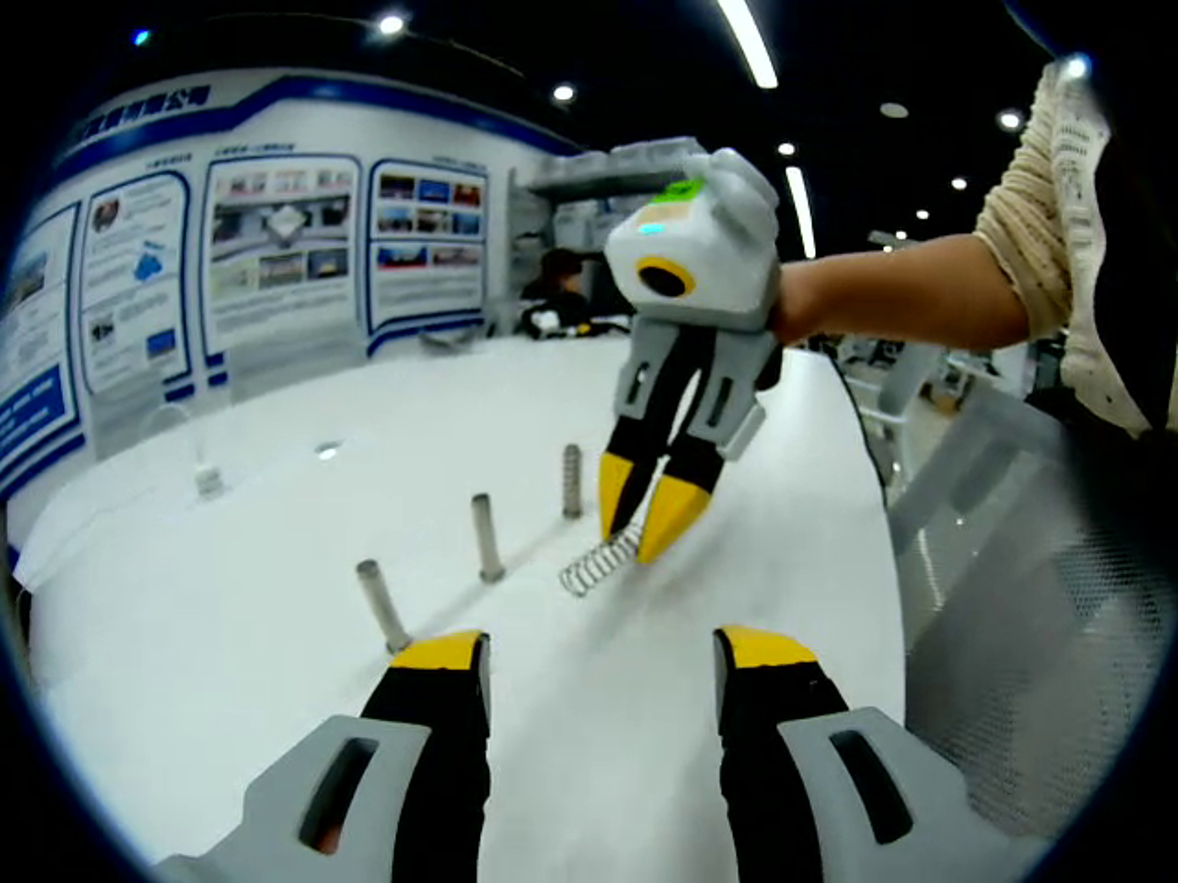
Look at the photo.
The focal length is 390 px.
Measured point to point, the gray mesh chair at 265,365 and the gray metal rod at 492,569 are 95.0 cm apart.
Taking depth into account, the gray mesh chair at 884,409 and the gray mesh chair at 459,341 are 132.9 cm apart.
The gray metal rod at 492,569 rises 5.6 cm from the table.
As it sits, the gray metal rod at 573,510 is 5.4 cm tall.
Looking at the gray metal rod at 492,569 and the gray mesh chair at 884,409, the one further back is the gray mesh chair.
